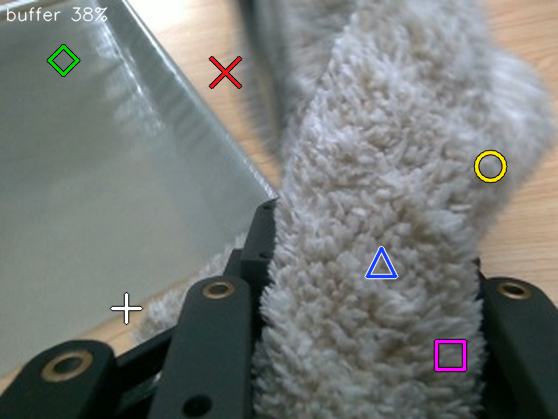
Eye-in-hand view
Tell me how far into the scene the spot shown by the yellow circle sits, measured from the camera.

The camera is 6.7 cm from the spot shown by the yellow circle.

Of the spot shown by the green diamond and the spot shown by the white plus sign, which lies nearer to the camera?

It's the spot shown by the white plus sign.

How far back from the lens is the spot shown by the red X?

It's 27.3 cm away.

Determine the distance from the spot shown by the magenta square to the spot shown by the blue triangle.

The distance is about 2.0 cm.

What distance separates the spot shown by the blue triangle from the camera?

Looks like 6.5 cm.

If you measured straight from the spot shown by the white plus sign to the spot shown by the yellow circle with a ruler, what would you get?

I get 14.1 cm.

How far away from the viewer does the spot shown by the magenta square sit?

It's 6.3 cm away.

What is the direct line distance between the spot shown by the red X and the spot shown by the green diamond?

~16.2 cm

